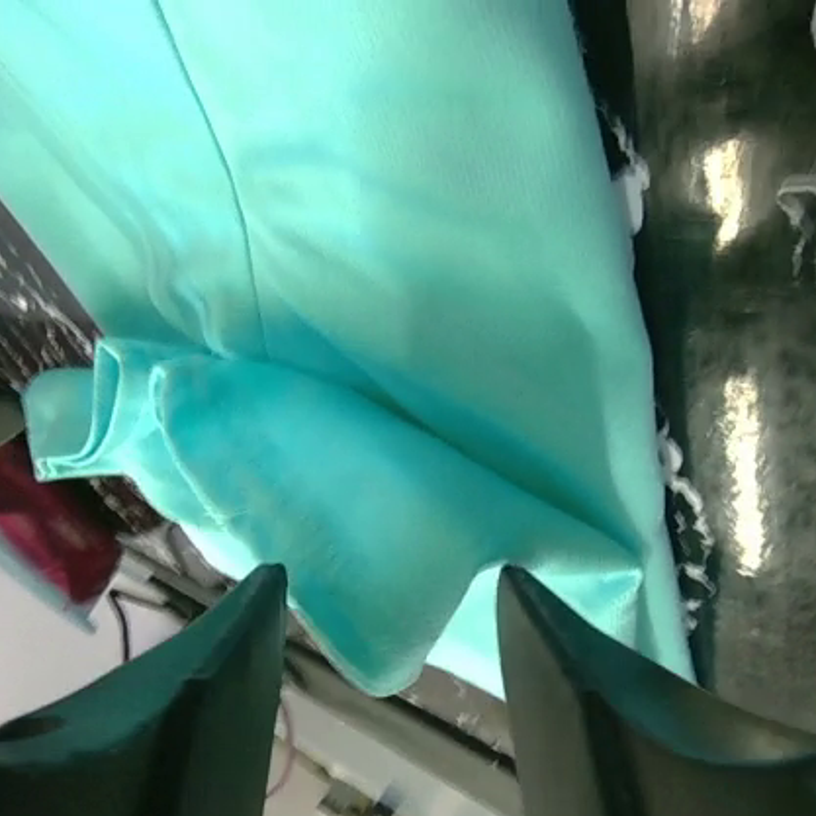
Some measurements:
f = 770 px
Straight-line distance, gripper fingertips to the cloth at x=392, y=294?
2.3in.
